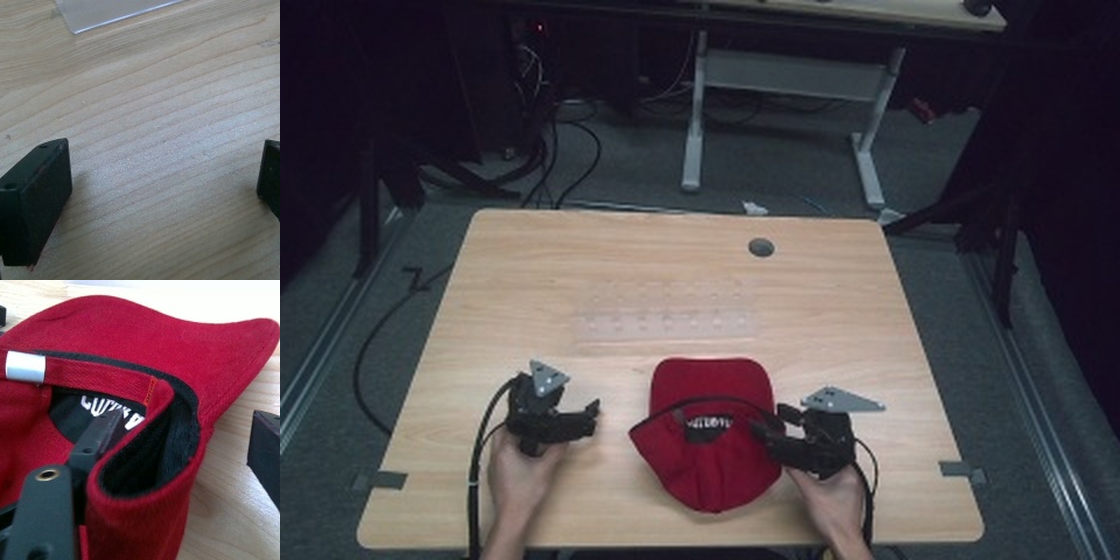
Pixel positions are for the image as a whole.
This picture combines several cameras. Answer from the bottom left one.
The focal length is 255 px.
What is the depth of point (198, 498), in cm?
13.9
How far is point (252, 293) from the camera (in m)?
0.223
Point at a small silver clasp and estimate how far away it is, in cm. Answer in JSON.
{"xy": [25, 366], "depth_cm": 15.9}
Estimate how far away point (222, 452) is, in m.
0.150
